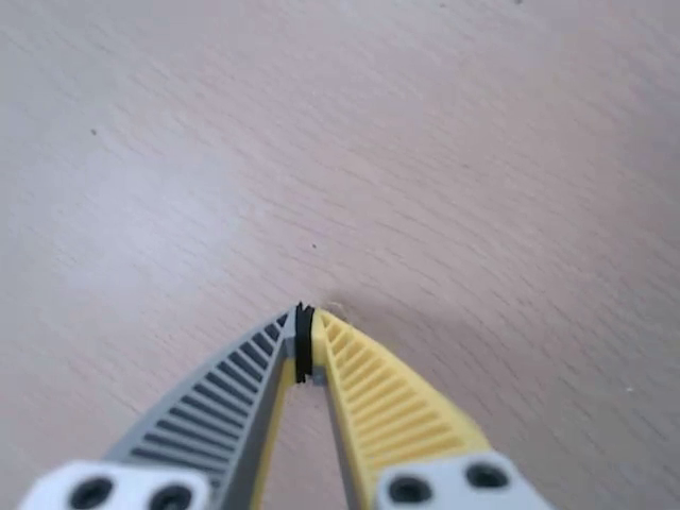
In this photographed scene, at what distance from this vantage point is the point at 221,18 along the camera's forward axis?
126mm

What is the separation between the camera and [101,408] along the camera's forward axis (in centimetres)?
14.1

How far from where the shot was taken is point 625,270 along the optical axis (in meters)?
0.122

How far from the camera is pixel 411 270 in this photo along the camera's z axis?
12.7 centimetres

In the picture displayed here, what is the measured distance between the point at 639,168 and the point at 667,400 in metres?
0.060

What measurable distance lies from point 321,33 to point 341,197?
4.2cm

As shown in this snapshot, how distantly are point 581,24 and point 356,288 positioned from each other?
8.5 centimetres

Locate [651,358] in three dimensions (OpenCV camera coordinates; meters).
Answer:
(0.082, 0.028, 0.124)

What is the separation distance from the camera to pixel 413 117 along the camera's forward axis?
123mm

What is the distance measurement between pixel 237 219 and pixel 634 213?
0.101 meters

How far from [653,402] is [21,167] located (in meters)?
0.181

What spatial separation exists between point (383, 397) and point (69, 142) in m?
0.108

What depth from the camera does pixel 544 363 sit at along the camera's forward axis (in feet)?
0.415

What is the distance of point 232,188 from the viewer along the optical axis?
0.130m

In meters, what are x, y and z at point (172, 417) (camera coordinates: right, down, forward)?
(-0.028, 0.030, 0.087)

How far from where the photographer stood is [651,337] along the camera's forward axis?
0.404 feet

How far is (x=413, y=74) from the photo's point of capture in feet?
0.401

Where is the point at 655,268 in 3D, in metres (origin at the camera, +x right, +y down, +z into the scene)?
(0.082, 0.005, 0.121)
